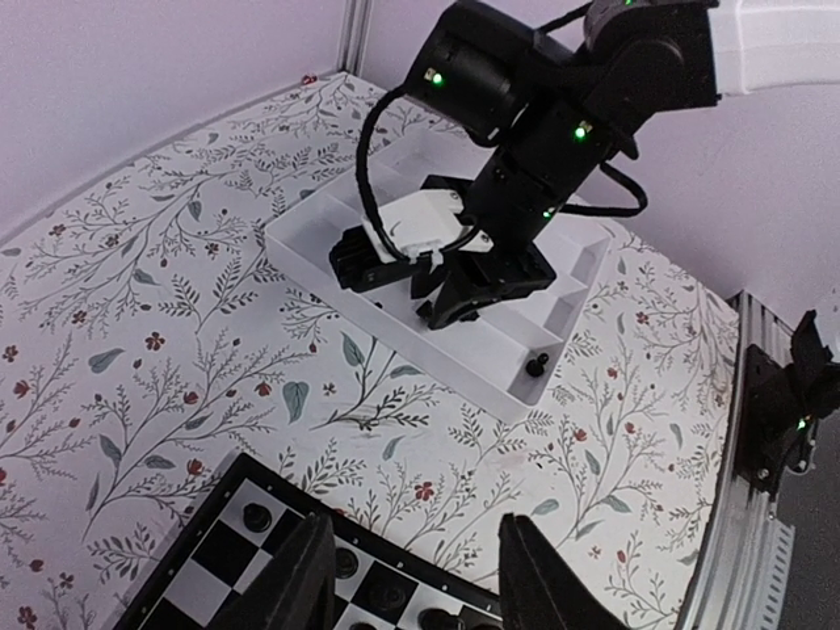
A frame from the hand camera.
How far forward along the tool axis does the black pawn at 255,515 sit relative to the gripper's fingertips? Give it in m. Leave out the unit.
0.102

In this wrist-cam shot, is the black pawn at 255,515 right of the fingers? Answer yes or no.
no

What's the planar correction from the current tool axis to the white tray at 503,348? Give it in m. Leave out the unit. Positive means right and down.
(0.074, 0.108)

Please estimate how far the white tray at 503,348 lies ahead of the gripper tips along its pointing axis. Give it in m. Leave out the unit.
0.268

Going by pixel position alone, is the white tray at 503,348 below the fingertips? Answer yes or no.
no

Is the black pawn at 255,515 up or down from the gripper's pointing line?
down

